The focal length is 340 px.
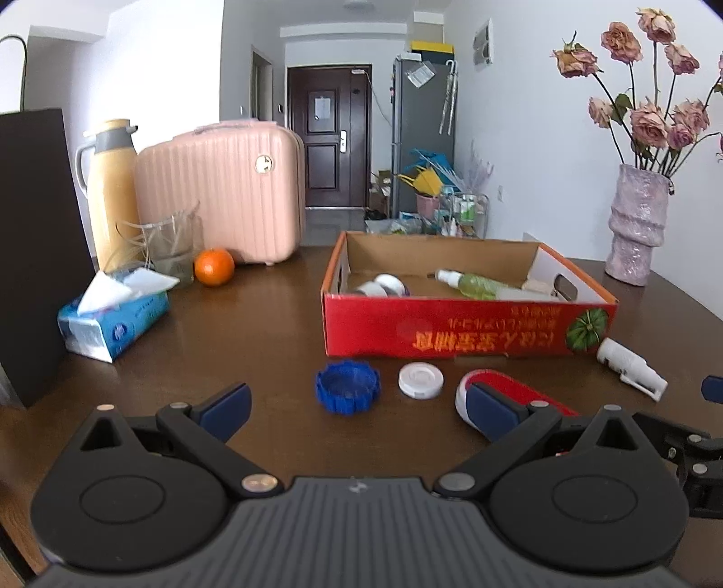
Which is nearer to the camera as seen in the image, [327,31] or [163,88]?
[163,88]

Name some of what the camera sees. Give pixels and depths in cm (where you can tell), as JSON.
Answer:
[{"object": "red-and-white lint brush", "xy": [510, 393]}, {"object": "tissue pack", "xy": [113, 316], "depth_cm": 31.2}, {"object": "black bag", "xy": [32, 249]}, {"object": "green spray bottle", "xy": [475, 284], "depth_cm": 45.1}, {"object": "white round lid", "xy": [420, 381], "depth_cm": 29.6}, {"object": "white bottle", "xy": [630, 369], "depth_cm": 27.8}]

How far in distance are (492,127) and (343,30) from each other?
310.1 centimetres

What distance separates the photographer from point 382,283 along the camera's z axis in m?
0.414

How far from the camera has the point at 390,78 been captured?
392.6 centimetres

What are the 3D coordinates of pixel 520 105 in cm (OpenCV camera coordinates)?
(85.0, -103.8, 142.7)

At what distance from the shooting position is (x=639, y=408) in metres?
0.246

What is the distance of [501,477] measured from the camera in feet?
0.202

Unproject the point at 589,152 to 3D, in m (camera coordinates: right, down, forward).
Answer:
(0.832, -0.542, 0.932)

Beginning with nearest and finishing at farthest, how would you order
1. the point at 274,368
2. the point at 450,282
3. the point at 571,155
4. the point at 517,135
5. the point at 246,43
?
the point at 274,368, the point at 450,282, the point at 571,155, the point at 517,135, the point at 246,43

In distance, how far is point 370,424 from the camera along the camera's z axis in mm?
262

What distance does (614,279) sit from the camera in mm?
571

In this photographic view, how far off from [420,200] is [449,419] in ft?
8.988

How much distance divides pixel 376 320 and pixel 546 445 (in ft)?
0.797

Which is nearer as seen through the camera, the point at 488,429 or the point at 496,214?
the point at 488,429

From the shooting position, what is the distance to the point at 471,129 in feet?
7.448

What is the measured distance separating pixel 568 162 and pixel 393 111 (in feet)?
6.983

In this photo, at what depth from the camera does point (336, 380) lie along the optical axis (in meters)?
0.296
